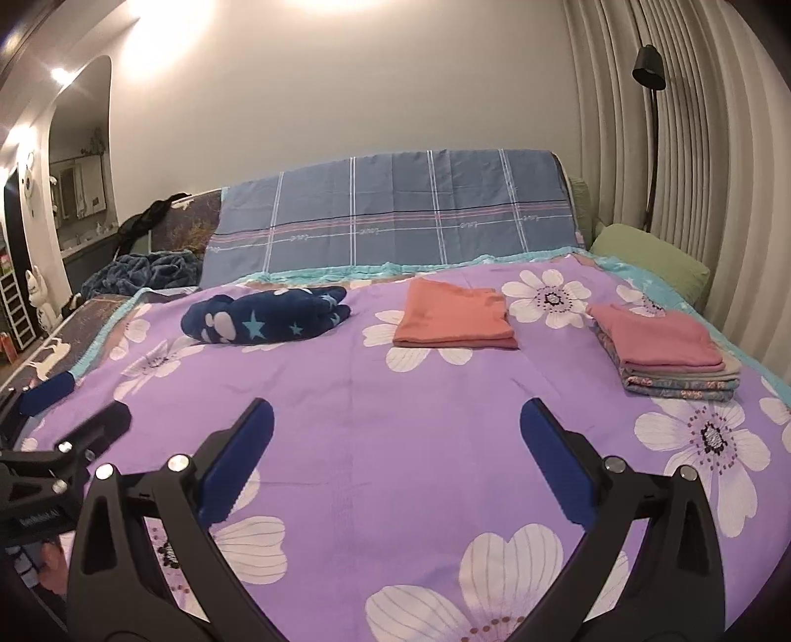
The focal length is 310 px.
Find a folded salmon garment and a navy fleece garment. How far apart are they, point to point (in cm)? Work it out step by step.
Folded salmon garment: at (455, 321), depth ≈ 50.9 cm
Navy fleece garment: at (267, 316), depth ≈ 54.8 cm
Offset across the image ≈ 34.7 cm
Depth offset = 54.8 − 50.9 = 3.9 cm
Straight-line distance = √(offset across the image² + depth offset²) = √(34.7² + 3.9²) = 34.9 cm
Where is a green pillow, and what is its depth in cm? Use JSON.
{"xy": [653, 262], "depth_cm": 71.2}
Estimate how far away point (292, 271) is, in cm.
98.8
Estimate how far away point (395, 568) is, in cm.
18.2
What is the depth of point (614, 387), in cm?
31.5
